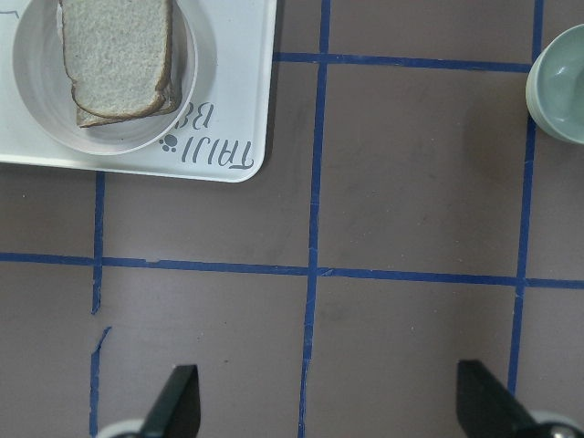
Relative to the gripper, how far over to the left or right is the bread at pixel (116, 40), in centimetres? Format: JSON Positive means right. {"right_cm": -19}
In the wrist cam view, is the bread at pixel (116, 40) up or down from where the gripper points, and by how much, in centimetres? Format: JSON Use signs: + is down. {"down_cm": -21}
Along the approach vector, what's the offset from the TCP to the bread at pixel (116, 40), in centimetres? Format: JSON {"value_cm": 28}
